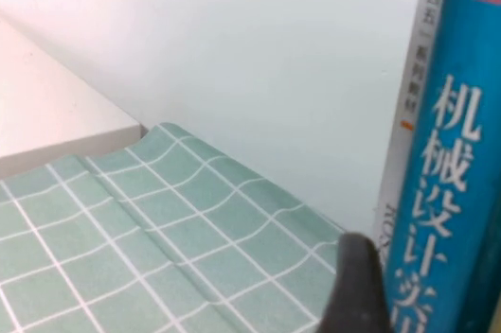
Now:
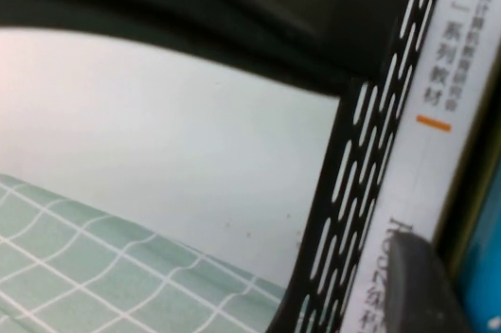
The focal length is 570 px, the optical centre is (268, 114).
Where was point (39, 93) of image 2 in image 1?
[210, 55]
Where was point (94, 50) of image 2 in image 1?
[265, 22]
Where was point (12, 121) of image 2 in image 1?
[184, 77]
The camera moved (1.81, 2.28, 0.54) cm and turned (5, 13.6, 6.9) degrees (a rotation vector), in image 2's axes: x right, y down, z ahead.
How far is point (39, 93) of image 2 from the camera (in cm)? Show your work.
Same point in image 1: (210, 55)
Lens distortion: small
Without the rotation = (210, 55) rotated by (-5, -13.6, -6.9) degrees = (64, 119)
Disparity in y = 119 - 93 = 26 px
Pixels from centre = 119 - 114 = 5 px
Depth = (focal length * move down - pixels from centre * move ahead) / disparity = (570 * 2.28 - 5 * 0.54) / 26 = (1299.6 - 2.7) / 26 = 1296.9 / 26 = 49.9 cm
